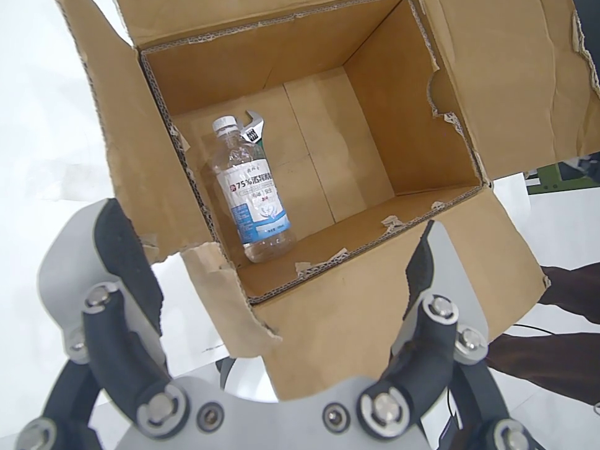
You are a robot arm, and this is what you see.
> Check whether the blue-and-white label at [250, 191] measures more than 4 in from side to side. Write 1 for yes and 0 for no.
0
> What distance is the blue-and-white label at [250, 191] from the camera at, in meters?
0.347
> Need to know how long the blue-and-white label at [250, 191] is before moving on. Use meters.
0.091
